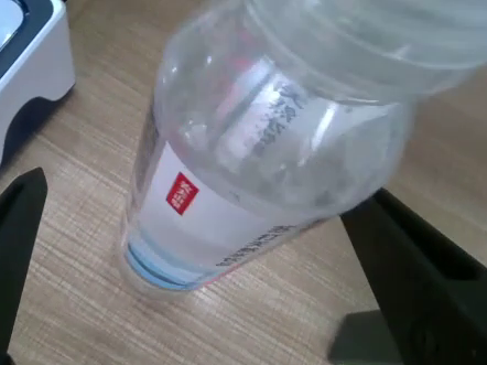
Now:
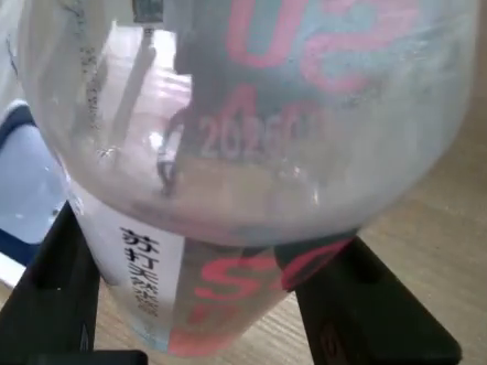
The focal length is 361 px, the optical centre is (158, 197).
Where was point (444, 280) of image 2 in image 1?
hidden
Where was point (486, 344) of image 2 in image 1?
hidden
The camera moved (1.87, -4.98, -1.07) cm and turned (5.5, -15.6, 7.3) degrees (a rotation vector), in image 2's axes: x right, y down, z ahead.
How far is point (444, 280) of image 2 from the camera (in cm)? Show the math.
Same point in image 1: hidden, so can't triangulate
Depth ≈ 23.0 cm
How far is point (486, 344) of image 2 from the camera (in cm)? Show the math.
Same point in image 1: hidden, so can't triangulate
Depth ≈ 21.2 cm
